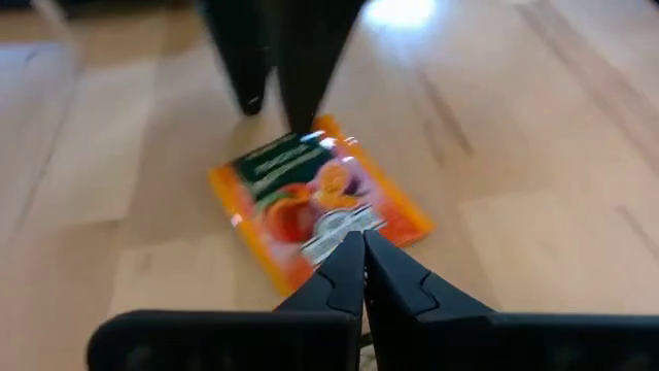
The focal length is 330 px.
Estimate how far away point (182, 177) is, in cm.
15.5
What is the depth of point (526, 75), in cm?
18.4
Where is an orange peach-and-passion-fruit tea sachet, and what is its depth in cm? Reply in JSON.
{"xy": [303, 191], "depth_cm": 14.5}
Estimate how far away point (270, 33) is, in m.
0.121
